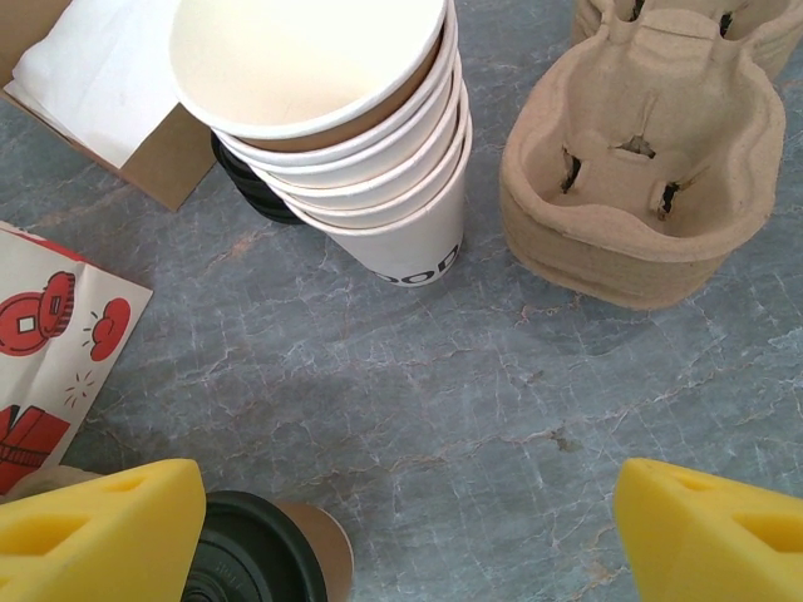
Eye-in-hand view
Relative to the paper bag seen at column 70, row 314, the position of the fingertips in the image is lower.
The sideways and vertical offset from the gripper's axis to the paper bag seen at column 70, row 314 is 18.6 cm left and 5.3 cm down.
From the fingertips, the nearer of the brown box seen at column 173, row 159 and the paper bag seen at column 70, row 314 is the paper bag.
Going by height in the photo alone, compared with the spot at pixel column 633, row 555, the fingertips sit higher.
